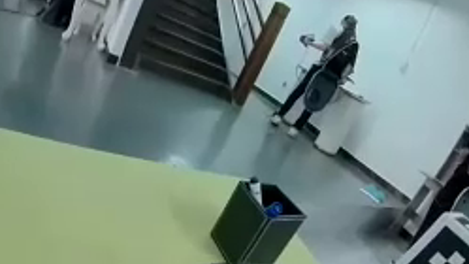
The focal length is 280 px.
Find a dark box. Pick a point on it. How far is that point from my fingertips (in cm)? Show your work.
Where the fingertips would meet: at (245, 256), depth ≈ 11.0 cm
Dark box: at (245, 234), depth ≈ 41.0 cm
Forward = object depth − fingertip depth = 41.0 − 11.0 = 30.0 cm
Right of the fingertips ≈ 2.1 cm
Down from the fingertips ≈ 11.0 cm
Total distance = √(forward² + right² + down²) = √(30.0² + 2.1² + 11.0²) = 32.0 cm
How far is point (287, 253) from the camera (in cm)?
50.6
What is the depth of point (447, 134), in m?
2.470
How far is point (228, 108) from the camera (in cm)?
297.7
